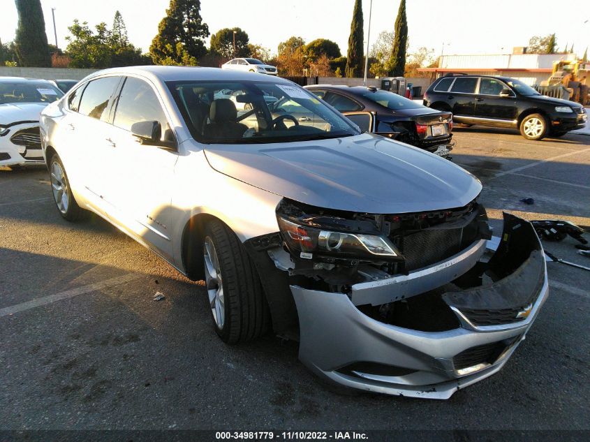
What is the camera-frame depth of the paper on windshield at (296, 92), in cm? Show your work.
Opposite edges: (275, 85), (312, 97)
Actual size across the view ≈ 35.1 cm
Size in the image = √((312 − 275)² + (97 − 85)²) = 39 px
Focal length ≈ 430 px
Distance from the camera = focal length × actual size / size in the image = 430 × 35.1 / 39 = 387.0 cm
